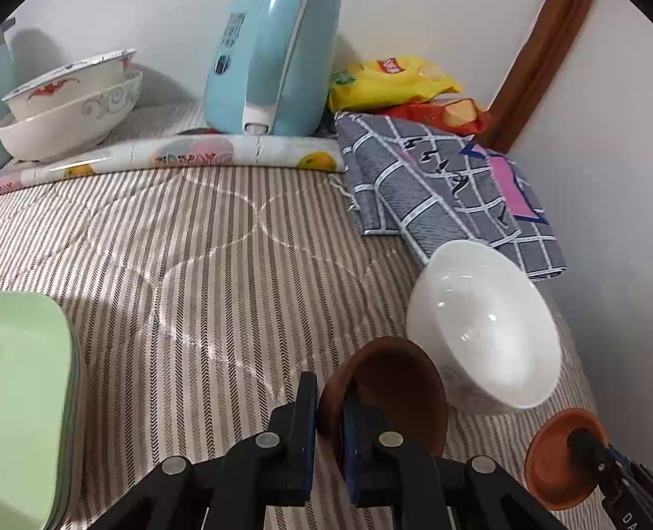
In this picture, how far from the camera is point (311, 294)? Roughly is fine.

20 cm

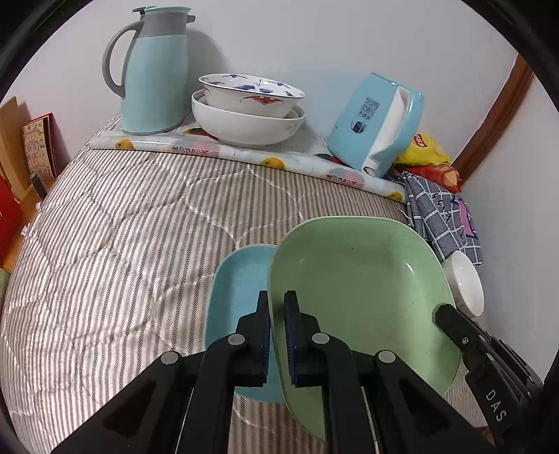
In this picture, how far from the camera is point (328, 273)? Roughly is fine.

15 cm

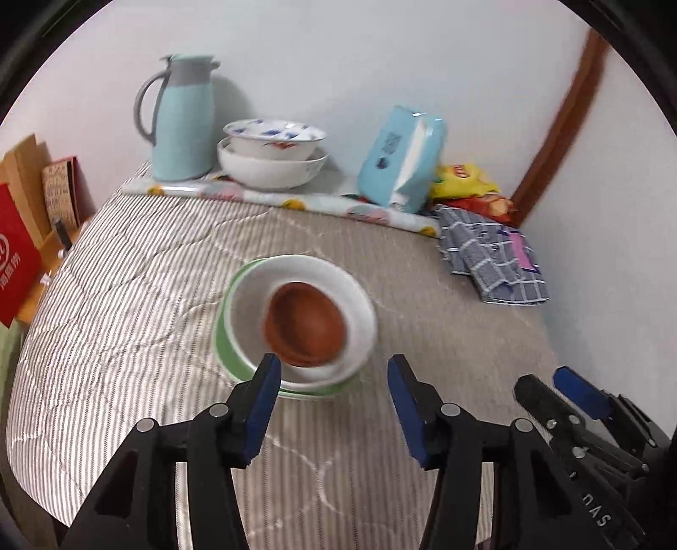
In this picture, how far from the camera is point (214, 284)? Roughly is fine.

28 cm

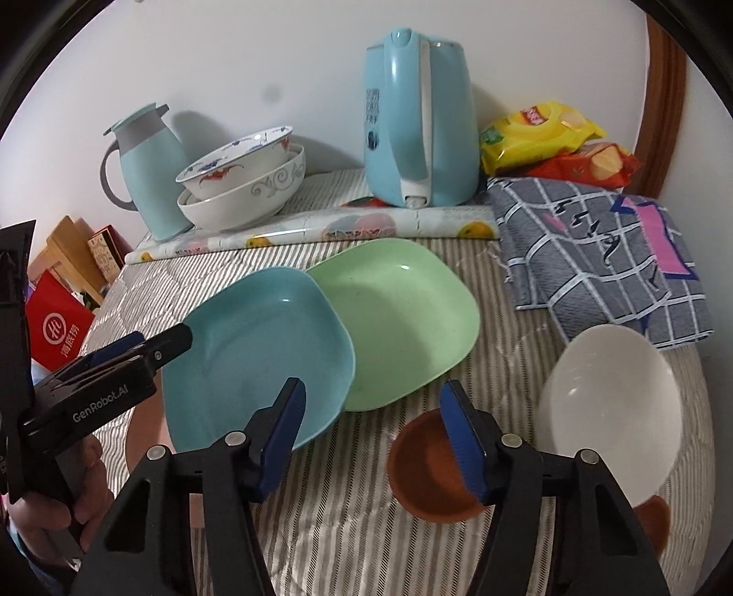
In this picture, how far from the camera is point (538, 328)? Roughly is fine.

21 cm

